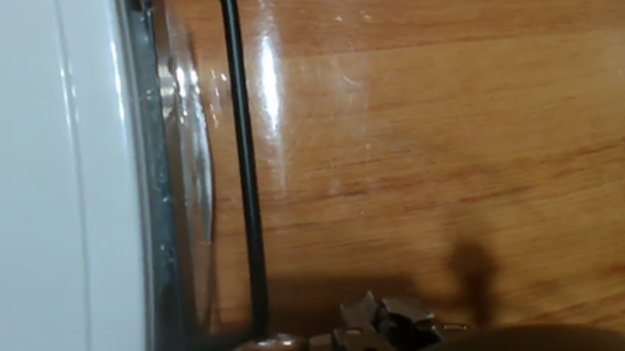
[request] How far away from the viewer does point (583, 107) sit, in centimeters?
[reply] approx. 38.7 centimeters
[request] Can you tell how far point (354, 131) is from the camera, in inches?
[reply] approx. 14.9 inches
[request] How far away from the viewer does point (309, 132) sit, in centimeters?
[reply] approx. 37.7 centimeters
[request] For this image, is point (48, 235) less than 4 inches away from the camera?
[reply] no
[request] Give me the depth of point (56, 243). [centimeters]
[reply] approx. 17.2 centimeters
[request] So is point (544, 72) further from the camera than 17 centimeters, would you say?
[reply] yes
